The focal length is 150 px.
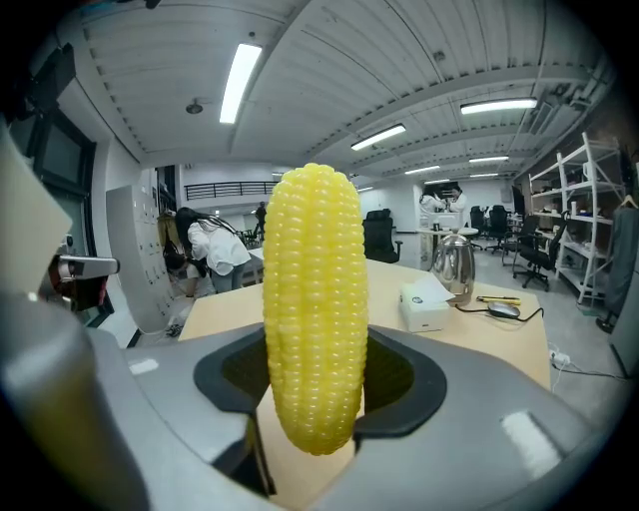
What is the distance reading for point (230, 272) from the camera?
1.123 m

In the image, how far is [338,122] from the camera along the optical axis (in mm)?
2289

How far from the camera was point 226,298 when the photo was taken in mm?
594

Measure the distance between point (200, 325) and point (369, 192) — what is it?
5974 mm

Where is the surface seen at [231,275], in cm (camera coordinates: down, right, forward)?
(22.6, -75.6, 116.5)

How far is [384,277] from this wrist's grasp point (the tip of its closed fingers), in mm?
621

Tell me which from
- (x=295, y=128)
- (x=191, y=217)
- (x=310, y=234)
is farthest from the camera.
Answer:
(x=295, y=128)

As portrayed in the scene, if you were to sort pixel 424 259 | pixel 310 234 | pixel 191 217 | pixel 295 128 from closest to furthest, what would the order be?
pixel 310 234 < pixel 191 217 < pixel 295 128 < pixel 424 259

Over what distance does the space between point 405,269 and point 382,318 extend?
411 mm

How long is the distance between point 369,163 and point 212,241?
14.892 feet

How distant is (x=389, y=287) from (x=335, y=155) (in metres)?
4.211

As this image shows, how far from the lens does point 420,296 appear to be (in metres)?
0.315

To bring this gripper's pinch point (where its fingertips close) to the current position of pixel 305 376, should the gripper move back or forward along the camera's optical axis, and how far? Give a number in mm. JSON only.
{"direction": "back", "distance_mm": 52}

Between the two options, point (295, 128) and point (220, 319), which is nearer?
point (220, 319)

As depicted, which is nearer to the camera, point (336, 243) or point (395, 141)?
point (336, 243)

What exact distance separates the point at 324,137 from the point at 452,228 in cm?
297.4

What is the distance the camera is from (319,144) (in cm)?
309.7

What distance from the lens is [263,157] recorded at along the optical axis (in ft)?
10.121

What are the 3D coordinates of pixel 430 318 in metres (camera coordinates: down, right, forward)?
(0.161, 0.256, 0.284)

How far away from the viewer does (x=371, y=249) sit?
231.9 cm

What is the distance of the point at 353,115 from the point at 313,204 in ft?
10.268

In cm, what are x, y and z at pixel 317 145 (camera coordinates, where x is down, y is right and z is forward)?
(-246.9, -7.1, 315.4)

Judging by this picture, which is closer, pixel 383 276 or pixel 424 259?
pixel 383 276

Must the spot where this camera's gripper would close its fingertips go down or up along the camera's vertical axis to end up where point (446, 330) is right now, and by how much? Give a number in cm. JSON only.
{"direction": "down", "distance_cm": 14.5}

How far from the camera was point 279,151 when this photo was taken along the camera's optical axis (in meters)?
3.209

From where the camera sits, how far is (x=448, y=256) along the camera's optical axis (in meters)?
0.368

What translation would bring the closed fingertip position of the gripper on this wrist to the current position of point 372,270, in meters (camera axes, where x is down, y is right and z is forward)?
(0.059, 0.282, 0.648)
